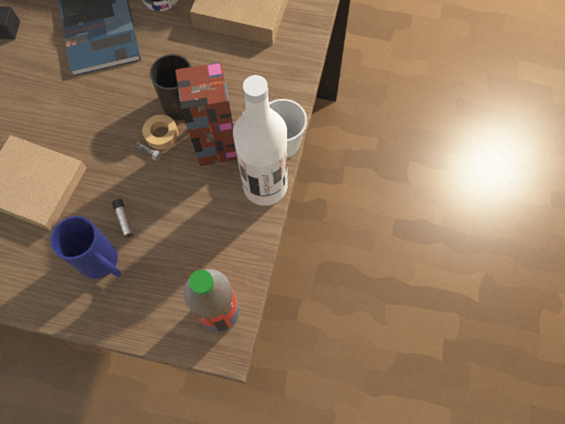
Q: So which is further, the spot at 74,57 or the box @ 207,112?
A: spot at 74,57
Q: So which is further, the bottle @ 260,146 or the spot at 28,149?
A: spot at 28,149
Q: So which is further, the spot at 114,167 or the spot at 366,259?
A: spot at 366,259
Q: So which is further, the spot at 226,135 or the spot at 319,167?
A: spot at 319,167
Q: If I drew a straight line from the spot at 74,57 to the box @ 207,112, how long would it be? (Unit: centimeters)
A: 38
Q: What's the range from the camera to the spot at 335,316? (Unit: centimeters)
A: 152
